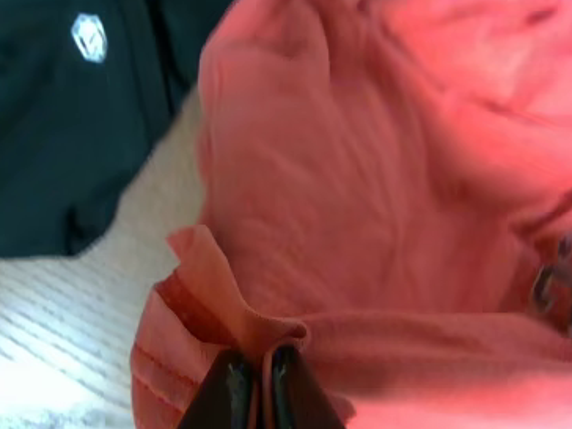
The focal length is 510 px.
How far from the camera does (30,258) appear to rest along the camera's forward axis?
255 millimetres

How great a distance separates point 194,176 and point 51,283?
95 mm

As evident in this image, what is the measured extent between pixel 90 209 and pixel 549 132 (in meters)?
0.260

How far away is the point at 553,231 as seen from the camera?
0.301m

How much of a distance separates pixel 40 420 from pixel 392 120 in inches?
9.84

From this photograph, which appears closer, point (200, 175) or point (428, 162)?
point (200, 175)

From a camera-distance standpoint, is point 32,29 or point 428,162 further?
point 428,162

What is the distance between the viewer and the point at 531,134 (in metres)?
0.299

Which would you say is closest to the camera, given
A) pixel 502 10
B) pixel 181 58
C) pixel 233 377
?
pixel 233 377

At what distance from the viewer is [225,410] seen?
0.069 metres

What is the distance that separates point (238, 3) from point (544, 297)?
23.9 centimetres

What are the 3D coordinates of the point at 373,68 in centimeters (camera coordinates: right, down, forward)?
(4.9, -8.3, 28.9)

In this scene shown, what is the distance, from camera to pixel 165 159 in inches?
11.01

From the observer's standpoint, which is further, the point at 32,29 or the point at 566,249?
the point at 566,249

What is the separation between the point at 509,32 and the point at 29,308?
1.010 ft

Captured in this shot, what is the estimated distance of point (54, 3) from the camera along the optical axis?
25.6 cm

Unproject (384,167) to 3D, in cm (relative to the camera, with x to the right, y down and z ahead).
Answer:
(5.4, -2.6, 28.5)

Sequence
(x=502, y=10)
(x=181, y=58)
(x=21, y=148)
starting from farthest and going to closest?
(x=502, y=10), (x=181, y=58), (x=21, y=148)

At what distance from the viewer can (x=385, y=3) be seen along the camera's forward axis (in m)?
0.289

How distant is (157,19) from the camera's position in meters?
0.259

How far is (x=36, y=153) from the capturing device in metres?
0.241

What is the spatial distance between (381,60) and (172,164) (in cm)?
13.1

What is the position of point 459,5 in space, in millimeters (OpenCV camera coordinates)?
(100, -120, 293)
